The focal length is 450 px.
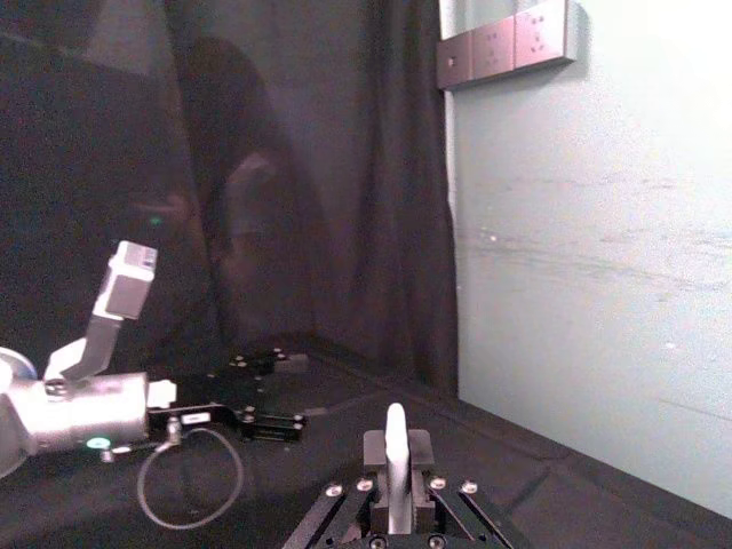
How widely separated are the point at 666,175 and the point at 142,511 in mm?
786

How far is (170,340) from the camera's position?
835 mm

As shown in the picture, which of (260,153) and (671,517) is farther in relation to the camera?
(260,153)

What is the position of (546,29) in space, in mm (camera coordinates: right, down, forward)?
(287, -391, 708)

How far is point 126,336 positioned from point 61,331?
0.324 feet

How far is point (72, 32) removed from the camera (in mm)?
663

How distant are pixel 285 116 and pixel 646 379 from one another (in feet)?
2.51

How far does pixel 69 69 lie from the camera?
670 mm

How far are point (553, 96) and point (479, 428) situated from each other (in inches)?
22.14

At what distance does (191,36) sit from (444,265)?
0.63 metres

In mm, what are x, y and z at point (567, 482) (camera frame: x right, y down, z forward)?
(201, 205, 443)

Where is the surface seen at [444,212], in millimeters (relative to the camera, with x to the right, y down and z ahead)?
(165, -132, 940)

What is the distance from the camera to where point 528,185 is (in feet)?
2.70

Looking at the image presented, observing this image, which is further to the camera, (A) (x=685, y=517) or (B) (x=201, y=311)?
(B) (x=201, y=311)

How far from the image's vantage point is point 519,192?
0.84 metres

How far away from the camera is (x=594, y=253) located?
750 mm

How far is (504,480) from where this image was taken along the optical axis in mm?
454

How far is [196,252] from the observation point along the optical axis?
821 millimetres

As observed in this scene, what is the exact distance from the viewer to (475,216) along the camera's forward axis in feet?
3.06

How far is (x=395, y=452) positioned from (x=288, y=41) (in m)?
0.83

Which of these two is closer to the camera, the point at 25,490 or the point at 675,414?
the point at 25,490

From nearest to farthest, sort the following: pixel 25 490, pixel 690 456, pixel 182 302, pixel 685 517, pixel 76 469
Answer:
pixel 685 517 < pixel 25 490 < pixel 76 469 < pixel 690 456 < pixel 182 302

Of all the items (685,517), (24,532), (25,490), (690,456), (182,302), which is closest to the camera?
(685,517)
